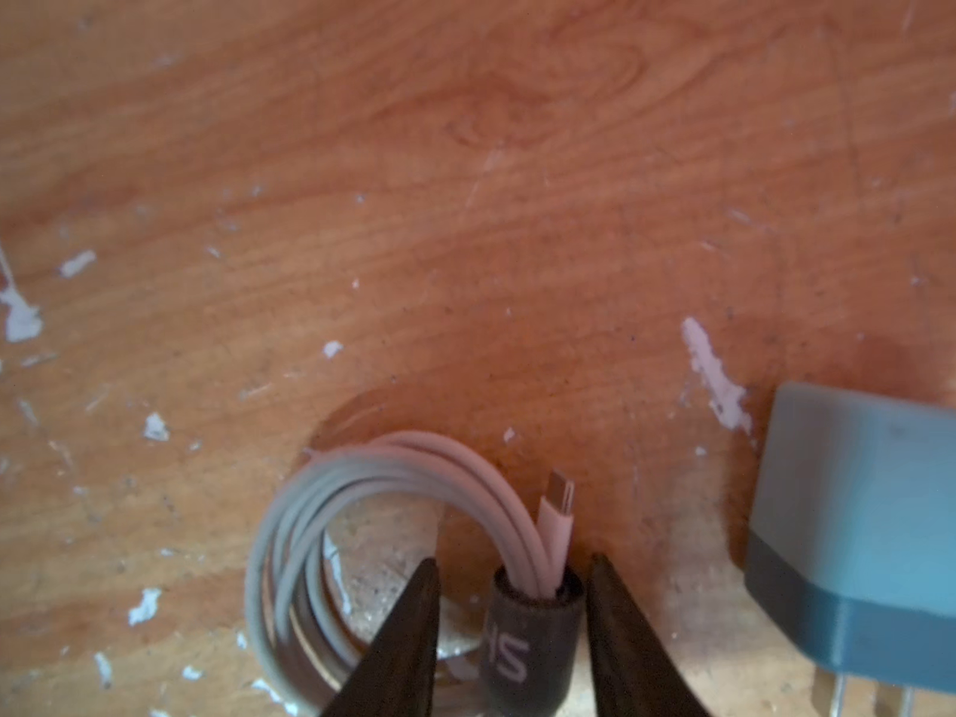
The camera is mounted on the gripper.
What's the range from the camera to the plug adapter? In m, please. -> 0.070 meters or so.
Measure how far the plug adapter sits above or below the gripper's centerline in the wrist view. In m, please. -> You need 0.027 meters up.
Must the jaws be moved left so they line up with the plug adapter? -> No
